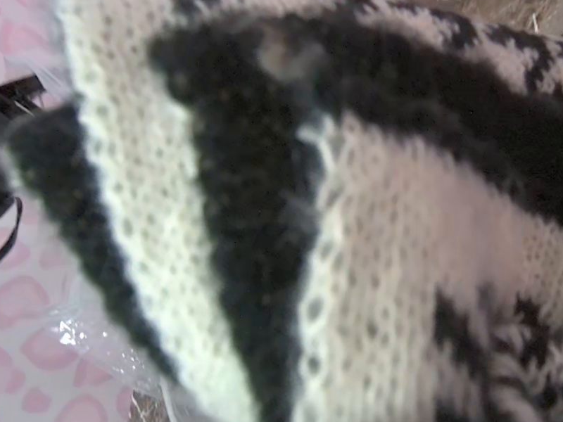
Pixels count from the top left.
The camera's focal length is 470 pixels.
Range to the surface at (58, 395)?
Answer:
Approximately 866 mm.
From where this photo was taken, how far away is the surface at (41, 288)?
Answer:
Approximately 853 mm.
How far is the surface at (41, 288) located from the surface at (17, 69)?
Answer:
Approximately 314 mm.
